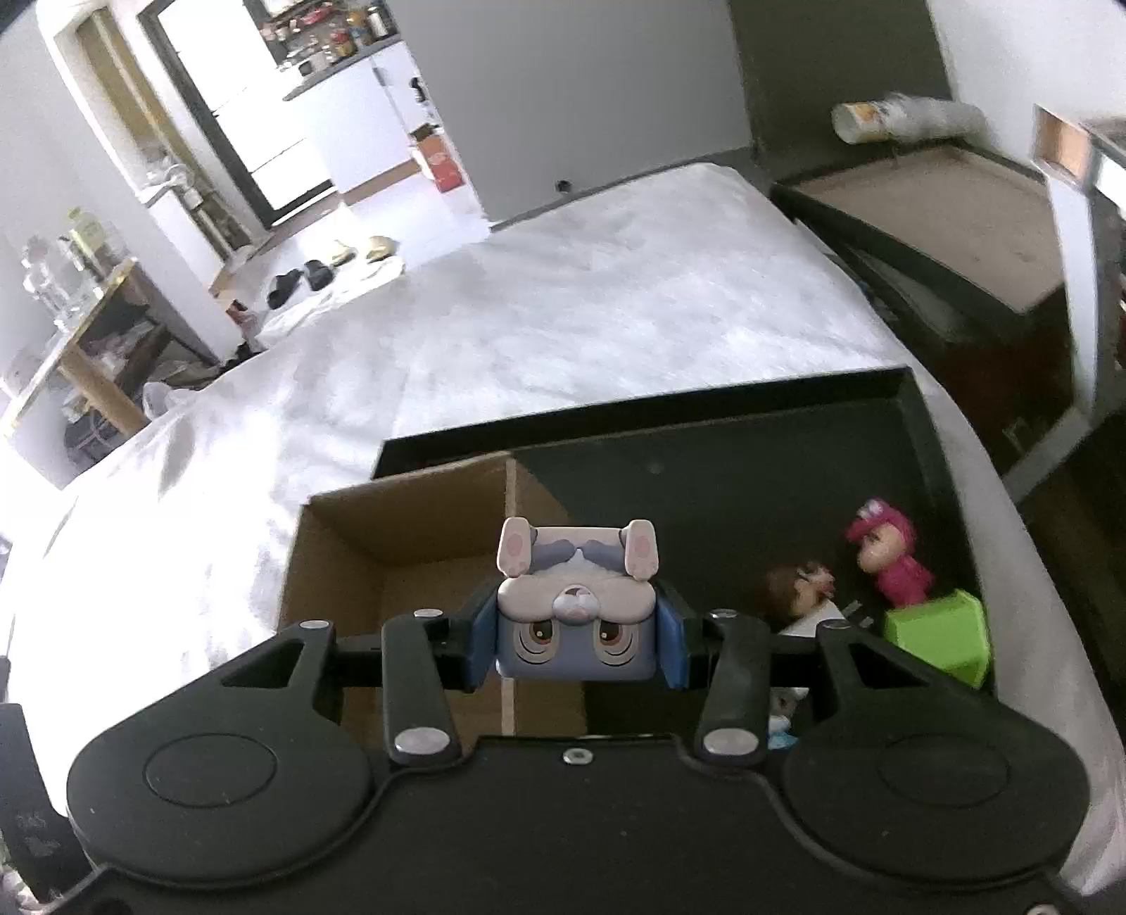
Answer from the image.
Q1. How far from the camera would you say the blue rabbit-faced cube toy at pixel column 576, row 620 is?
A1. 11.2 centimeters.

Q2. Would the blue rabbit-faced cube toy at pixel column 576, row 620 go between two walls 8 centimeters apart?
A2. Yes.

